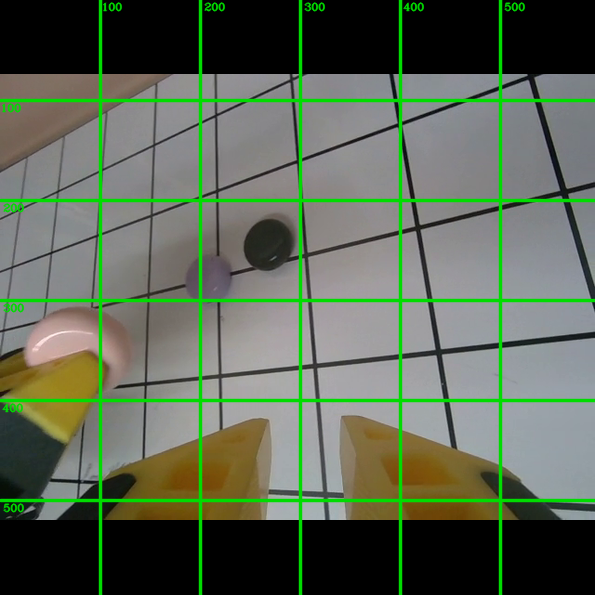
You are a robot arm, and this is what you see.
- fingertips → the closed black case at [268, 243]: 259 millimetres
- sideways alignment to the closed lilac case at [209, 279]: left by 88 millimetres
